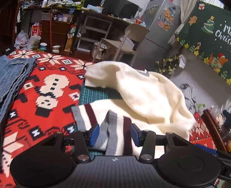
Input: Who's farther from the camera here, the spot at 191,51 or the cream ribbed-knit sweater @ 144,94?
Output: The spot at 191,51.
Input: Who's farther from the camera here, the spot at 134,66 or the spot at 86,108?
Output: The spot at 134,66.
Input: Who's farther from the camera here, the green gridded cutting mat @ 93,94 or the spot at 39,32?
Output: The spot at 39,32.
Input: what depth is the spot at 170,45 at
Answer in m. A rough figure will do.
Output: 1.43 meters.
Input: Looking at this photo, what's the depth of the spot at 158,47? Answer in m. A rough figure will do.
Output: 1.48 meters.
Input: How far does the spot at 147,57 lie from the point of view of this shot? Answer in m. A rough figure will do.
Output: 1.59 meters.
